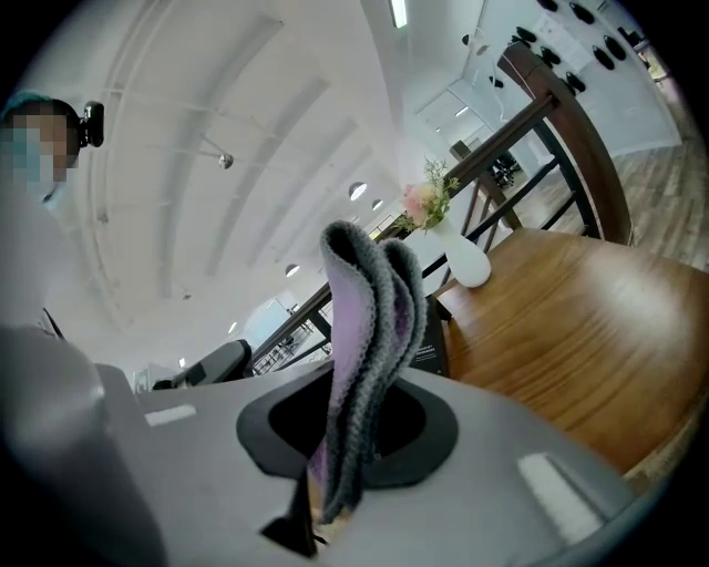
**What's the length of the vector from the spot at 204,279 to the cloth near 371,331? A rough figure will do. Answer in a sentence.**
The cloth near 371,331 lies at a distance from the spot at 204,279 of about 22 feet.

